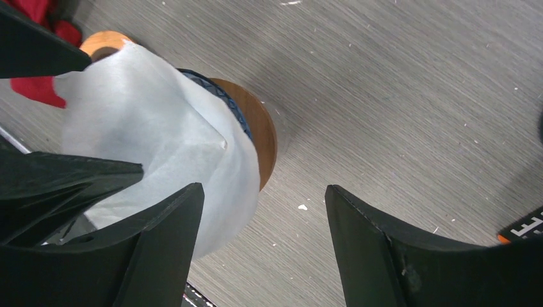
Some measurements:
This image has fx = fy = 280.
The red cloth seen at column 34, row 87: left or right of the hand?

left

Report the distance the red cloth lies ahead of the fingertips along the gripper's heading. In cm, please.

20.3

